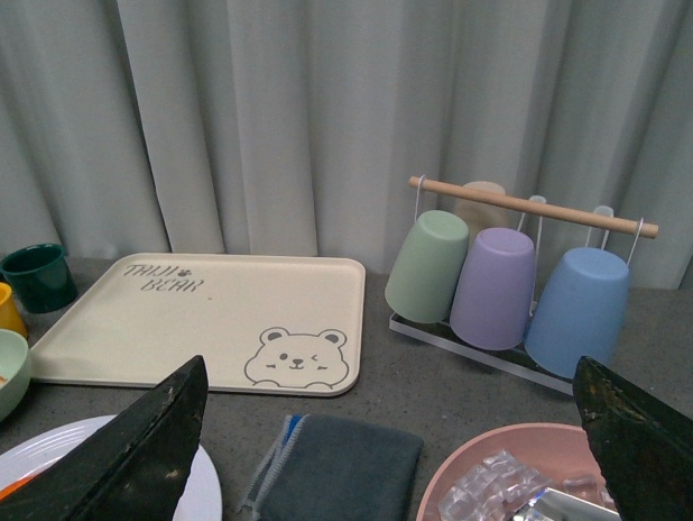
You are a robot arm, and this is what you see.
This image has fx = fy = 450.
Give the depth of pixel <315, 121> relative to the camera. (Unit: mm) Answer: Roughly 587 mm
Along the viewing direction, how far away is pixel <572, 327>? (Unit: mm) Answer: Roughly 392 mm
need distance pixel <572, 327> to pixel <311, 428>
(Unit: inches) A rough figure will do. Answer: Roughly 10 in
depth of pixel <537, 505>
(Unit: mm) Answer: Roughly 287 mm
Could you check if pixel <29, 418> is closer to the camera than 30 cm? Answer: No
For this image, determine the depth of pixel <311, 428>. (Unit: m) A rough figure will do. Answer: Roughly 0.40 m
